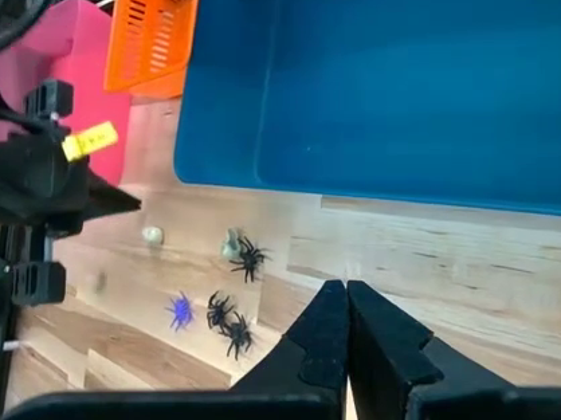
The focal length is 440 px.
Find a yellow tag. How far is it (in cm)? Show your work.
Location: (99, 137)
Opposite edges: (63, 151), (115, 131)
Apparent size = √((115 - 63)² + (151 - 131)²) = 56 px
Real size ≈ 3.7 cm
Depth = focal length × real size / apparent size = 440 × 3.7 / 56 = 29.1 cm
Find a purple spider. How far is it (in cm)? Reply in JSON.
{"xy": [183, 313], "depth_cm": 37.5}
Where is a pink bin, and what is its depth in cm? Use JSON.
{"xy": [61, 51], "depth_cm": 56.9}
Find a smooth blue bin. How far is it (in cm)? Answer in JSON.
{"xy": [427, 91], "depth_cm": 25.1}
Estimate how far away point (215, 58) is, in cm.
30.1
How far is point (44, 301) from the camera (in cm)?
32.9
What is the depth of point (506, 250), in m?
0.216
